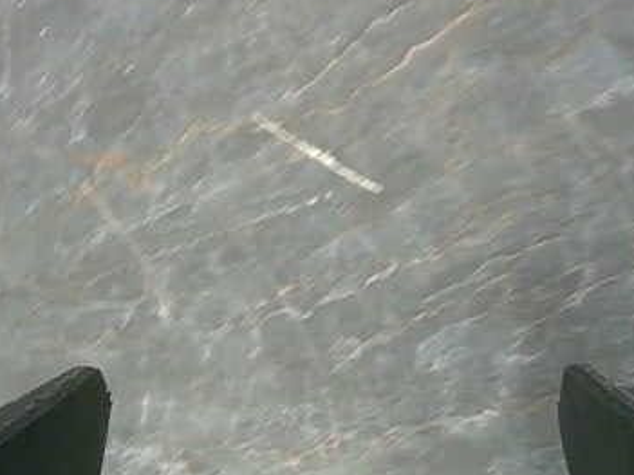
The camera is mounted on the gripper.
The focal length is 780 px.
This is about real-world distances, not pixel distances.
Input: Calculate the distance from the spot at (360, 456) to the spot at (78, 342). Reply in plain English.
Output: Somewhere around 138 millimeters.
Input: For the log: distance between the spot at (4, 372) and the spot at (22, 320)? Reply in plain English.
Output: I get 24 millimeters.
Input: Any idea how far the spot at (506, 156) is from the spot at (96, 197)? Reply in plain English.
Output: Somewhere around 183 millimeters.
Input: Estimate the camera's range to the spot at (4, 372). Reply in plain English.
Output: It's 348 millimeters away.
